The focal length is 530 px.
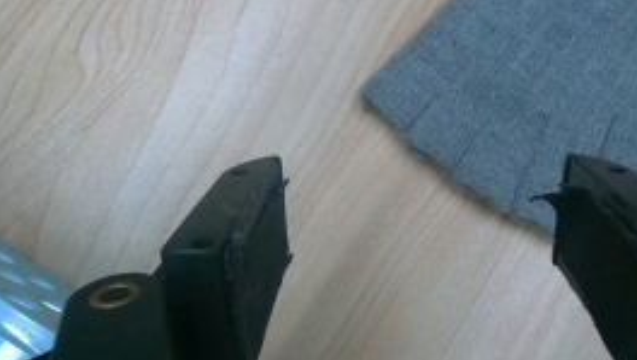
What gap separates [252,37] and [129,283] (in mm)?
147

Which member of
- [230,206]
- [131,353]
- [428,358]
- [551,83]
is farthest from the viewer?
[551,83]

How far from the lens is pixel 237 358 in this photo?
0.270ft

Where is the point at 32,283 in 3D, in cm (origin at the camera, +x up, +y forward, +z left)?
(-2.9, 15.5, 7.8)

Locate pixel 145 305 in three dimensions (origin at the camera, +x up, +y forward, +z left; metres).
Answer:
(-0.017, 0.075, 0.023)

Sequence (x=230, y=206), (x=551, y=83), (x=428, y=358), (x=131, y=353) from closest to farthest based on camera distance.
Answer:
(x=131, y=353) < (x=230, y=206) < (x=428, y=358) < (x=551, y=83)

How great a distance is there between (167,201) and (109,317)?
12.4cm

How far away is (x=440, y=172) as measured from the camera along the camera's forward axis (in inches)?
7.54

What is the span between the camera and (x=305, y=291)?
0.182m

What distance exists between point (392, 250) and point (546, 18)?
0.114m

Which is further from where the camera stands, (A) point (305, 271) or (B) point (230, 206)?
(A) point (305, 271)

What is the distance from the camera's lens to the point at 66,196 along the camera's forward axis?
0.195 m

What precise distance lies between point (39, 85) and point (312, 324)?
13.3 cm

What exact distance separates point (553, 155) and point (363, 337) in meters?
0.098

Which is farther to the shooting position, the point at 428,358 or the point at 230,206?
the point at 428,358

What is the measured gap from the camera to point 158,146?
7.84 inches

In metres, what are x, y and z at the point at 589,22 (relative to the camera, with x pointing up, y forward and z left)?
(0.064, 0.204, -0.111)

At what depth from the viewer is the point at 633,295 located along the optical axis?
7.6cm

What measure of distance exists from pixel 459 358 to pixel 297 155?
0.092 m

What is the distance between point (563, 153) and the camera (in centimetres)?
19.1

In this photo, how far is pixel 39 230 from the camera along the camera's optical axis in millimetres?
192

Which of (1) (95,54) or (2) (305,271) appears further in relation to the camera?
(1) (95,54)

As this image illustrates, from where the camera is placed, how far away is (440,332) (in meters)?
0.176
